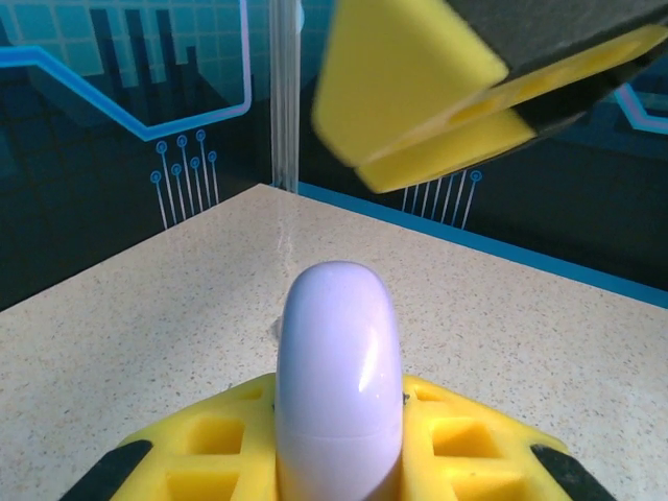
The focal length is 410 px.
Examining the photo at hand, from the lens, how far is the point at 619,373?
1.389 ft

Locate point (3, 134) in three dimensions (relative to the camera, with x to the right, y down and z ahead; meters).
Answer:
(-0.337, -0.118, 0.410)

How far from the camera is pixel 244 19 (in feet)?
2.067

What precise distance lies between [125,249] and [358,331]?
59.1 cm

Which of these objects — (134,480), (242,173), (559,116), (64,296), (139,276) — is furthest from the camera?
(242,173)

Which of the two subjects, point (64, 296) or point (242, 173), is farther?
point (242, 173)

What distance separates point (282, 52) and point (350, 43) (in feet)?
2.292

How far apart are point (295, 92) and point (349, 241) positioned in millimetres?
307

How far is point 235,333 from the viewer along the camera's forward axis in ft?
1.460

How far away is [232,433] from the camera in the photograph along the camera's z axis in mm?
68

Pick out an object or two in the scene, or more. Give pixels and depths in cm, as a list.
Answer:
- lavender charging case [339,365]: 5.8 cm

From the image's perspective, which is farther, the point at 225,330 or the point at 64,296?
the point at 64,296

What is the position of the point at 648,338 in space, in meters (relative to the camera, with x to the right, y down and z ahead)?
(0.369, 0.104, 0.471)

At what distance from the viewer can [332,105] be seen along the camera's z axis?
0.082 meters

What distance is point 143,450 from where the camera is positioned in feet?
0.199

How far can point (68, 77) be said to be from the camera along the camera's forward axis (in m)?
0.446

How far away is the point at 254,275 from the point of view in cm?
53.9

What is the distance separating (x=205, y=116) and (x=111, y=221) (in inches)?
8.38
